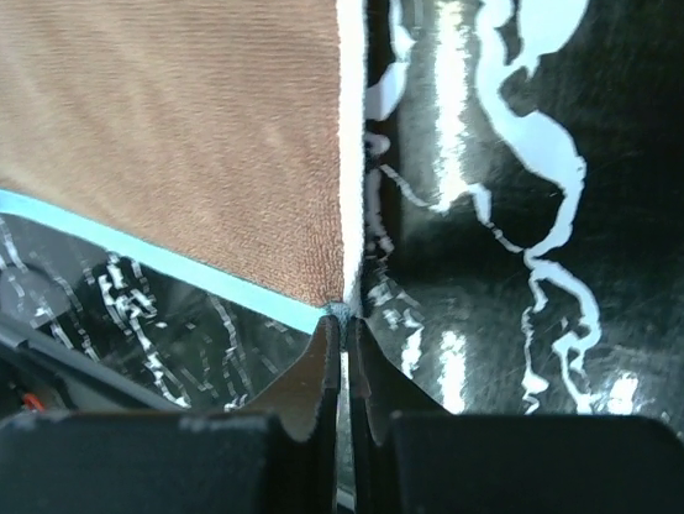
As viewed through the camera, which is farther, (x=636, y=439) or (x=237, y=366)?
(x=237, y=366)

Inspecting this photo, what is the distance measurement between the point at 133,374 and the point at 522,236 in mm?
274

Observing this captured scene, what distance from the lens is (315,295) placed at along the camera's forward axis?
166 millimetres

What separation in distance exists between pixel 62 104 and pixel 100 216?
0.051 m

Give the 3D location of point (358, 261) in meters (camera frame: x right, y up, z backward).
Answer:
(0.005, -0.001, -0.149)

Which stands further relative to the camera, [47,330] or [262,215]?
[47,330]

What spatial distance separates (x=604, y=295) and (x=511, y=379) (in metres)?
0.041

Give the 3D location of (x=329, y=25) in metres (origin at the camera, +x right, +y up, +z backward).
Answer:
(-0.003, 0.057, -0.119)

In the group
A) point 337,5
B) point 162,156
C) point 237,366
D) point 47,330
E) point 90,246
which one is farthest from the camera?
point 47,330

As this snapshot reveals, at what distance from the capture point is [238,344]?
0.221m

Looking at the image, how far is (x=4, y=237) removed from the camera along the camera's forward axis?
32.4 centimetres

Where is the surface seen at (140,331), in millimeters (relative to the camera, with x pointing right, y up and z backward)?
(-115, -42, -275)

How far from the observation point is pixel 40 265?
1.024 feet

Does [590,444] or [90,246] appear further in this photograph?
[90,246]

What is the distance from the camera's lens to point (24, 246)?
1.022 ft

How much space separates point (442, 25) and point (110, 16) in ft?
0.353

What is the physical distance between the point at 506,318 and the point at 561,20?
76 mm

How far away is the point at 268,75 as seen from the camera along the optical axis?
5.26 inches

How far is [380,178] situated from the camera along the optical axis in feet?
0.449

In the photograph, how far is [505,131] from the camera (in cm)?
11.2

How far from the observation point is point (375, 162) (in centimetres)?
13.5

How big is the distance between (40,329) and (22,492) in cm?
41.0

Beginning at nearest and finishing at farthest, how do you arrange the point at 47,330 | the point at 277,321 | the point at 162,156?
the point at 162,156
the point at 277,321
the point at 47,330
